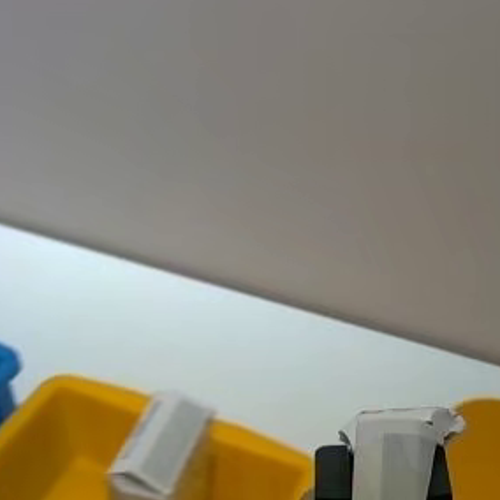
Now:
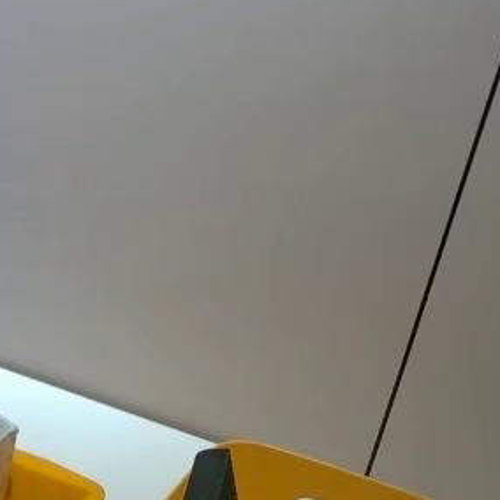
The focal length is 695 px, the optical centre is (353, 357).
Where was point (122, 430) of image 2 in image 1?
[301, 336]
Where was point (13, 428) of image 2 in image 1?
[208, 414]
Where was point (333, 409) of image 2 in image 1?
out of view
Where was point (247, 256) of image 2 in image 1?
[436, 122]
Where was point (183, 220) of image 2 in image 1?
[351, 83]
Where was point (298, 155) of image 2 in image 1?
out of view
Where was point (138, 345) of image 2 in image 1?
[306, 236]
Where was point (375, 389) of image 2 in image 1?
out of view
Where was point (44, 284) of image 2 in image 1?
[190, 174]
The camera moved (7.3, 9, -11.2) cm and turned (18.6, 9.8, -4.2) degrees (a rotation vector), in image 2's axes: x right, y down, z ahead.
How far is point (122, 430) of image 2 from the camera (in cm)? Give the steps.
In image 1: (301, 336)
Lens distortion: small
Corrected for the turn = (301, 336) rotated by (-18.6, -9.8, 4.2) degrees = (166, 562)
Disparity in y = 562 - 430 = 132 px
Pixels from centre = 562 - 357 = 205 px
Depth = (focal length * move down - pixels from centre * move ahead) / disparity = (695 * 9 - 205 * (-11.2)) / 132 = (6255 - (-2296)) / 132 = 8551 / 132 = 64.8 cm
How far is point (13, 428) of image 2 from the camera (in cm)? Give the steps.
In image 1: (208, 414)
Lens distortion: small
Corrected for the turn = (208, 414) rotated by (-18.6, -9.8, 4.2) degrees = (45, 649)
Disparity in y = 649 - 428 = 221 px
Pixels from centre = 649 - 357 = 292 px
Depth = (focal length * move down - pixels from centre * move ahead) / disparity = (695 * 9 - 292 * (-11.2)) / 221 = (6255 - (-3270.4)) / 221 = 9525.4 / 221 = 43.1 cm
